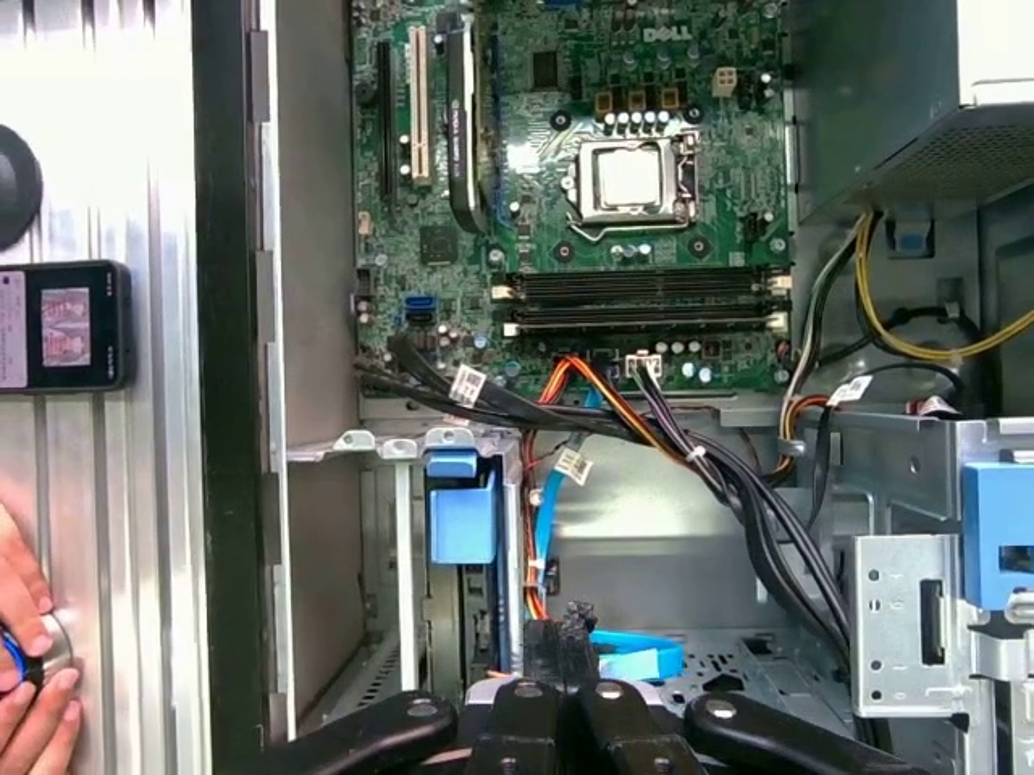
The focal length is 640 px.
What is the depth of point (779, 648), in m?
0.362
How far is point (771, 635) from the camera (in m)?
0.368
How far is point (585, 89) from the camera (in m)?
0.360
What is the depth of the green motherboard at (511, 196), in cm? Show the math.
Physical span ≈ 24.2 cm
Edge pixels: (358, 198), (786, 193)
Span in pixels = √((786 − 358)² + (198 − 193)²) = 428 px
Distance = focal length × physical span ÷ span in pixels = 640 × 24.2 ÷ 428 = 36.2 cm
